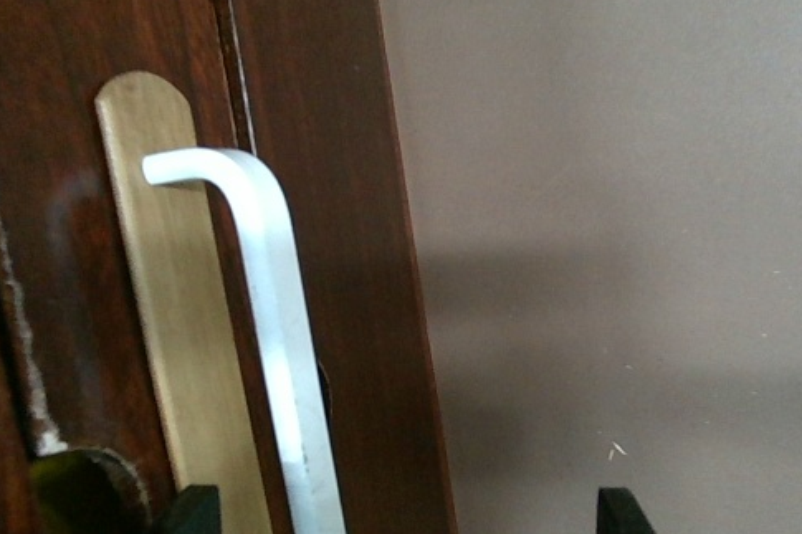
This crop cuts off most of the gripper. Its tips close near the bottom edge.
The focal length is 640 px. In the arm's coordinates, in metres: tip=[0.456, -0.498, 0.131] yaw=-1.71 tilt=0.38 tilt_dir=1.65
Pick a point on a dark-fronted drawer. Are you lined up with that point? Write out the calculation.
Dark-fronted drawer: pixel (12, 290)
Going straight down, the gripper lands at: (537, 364)
Error right in the picture ≈ -0.058 m
Error up in the picture ≈ 0.068 m
Picture right, in the arm's axes = (cos(yaw), sin(yaw)) = (cos(-1.71), sin(-1.71)) = (-0.139, -0.990)
Picture up, in the arm's axes = (-sin(yaw), cos(yaw)) = (0.990, -0.139)
Move = error right · picture right + error up · picture up = -0.058 · (-0.139, -0.990) + 0.068 · (0.990, -0.139) = (0.075, 0.048) m
Target = tip + move = (0.456, -0.498) + (0.075, 0.048) = (0.531, -0.450) m
Length of the move = √(0.075² + 0.048²) = 0.089 m
Lined up (within 0.02 m)? 0.089 ≥ 0.02, so no
